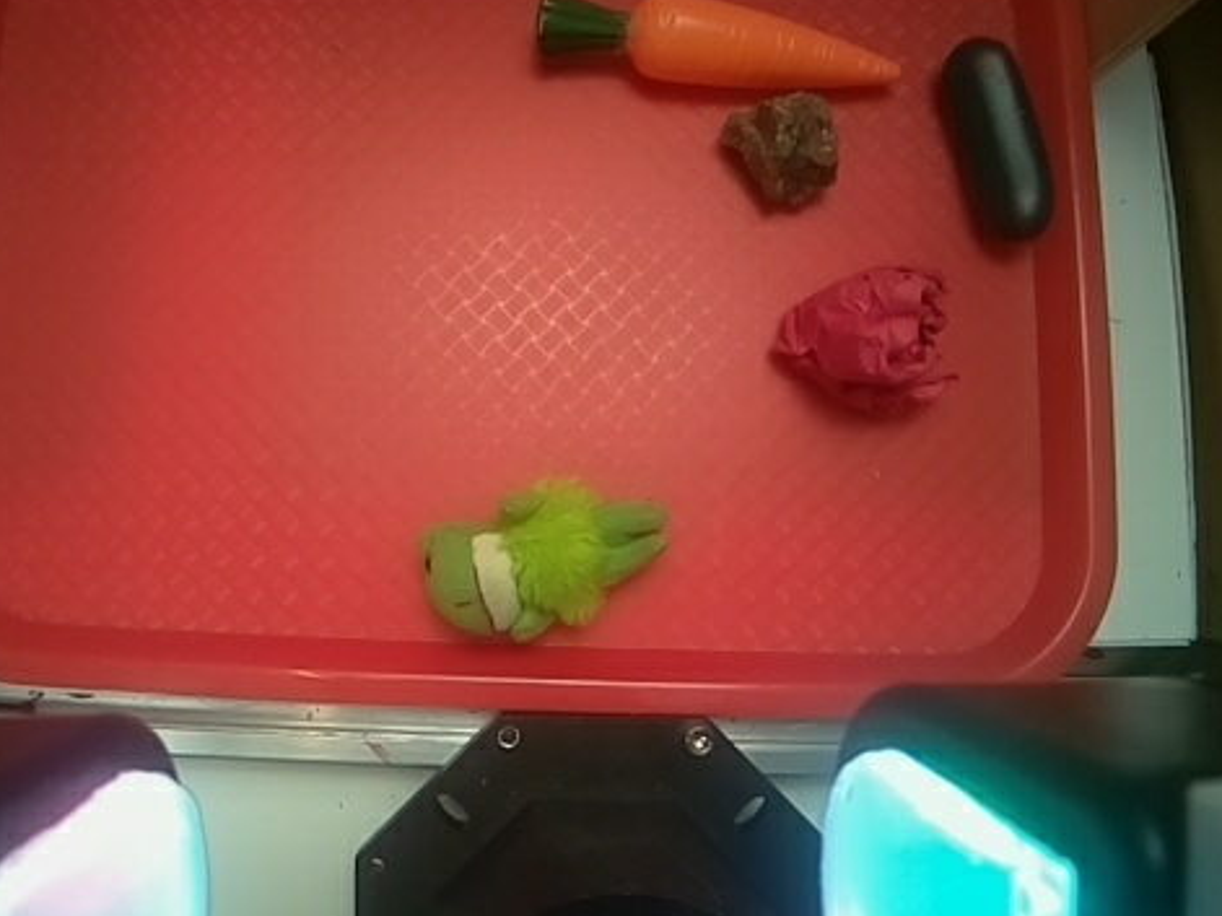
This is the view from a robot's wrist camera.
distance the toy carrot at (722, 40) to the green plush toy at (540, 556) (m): 0.185
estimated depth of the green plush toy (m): 0.255
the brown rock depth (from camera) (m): 0.274
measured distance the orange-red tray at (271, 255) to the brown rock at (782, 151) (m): 0.176
